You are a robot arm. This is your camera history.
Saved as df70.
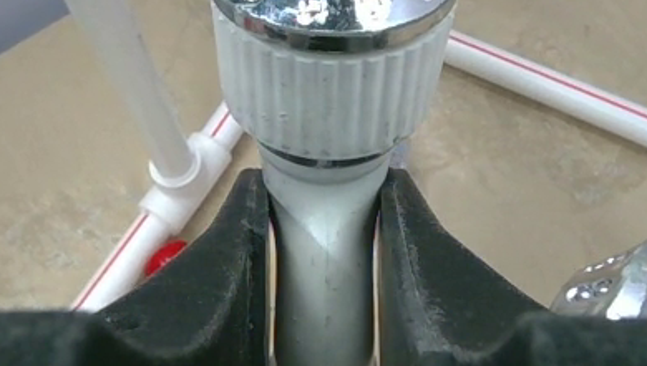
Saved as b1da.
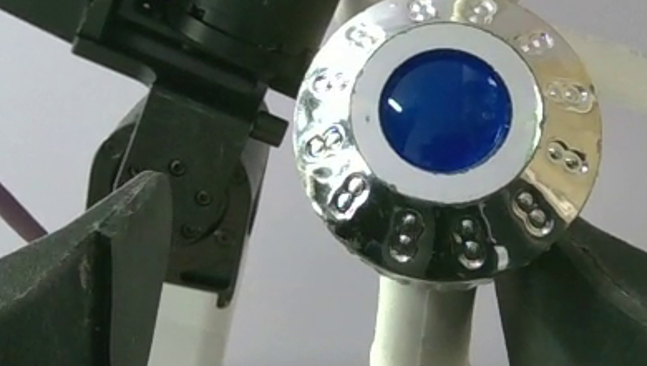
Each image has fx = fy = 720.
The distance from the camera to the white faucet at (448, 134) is 100 mm.
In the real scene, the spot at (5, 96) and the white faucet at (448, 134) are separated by 575 mm, point to point.
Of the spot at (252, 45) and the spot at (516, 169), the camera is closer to the spot at (516, 169).
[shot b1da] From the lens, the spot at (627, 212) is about 633 mm away.
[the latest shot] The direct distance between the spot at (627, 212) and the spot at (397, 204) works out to 593 mm.
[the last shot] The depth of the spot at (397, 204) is 99 mm.
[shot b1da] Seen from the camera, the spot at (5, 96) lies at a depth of 598 mm.
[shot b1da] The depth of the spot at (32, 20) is 241 mm.
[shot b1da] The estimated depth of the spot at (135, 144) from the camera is 244 mm.
